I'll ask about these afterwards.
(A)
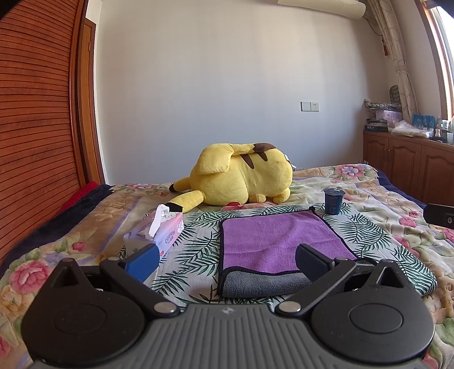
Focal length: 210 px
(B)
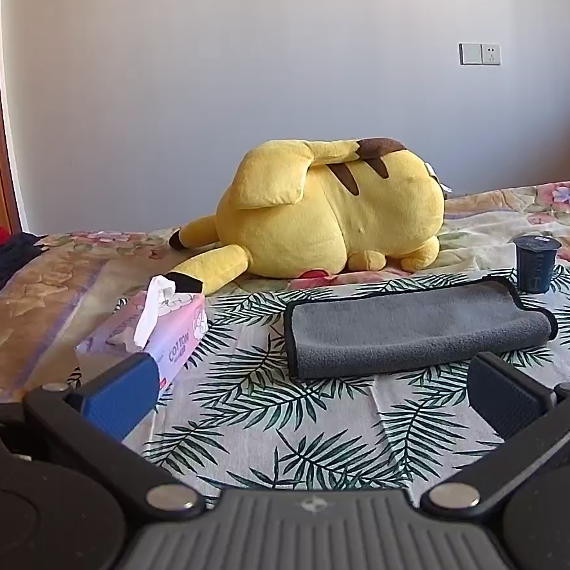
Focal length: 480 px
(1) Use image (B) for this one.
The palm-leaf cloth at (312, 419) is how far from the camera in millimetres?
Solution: 380
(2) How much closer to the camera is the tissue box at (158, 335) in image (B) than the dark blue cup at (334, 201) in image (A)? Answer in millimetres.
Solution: 109
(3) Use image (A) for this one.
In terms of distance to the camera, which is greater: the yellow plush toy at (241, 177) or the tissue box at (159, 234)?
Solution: yellow plush toy
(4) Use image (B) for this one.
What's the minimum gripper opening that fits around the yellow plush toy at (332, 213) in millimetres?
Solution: 202
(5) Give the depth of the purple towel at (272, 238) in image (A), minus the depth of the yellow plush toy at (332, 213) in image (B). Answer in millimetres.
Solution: -277
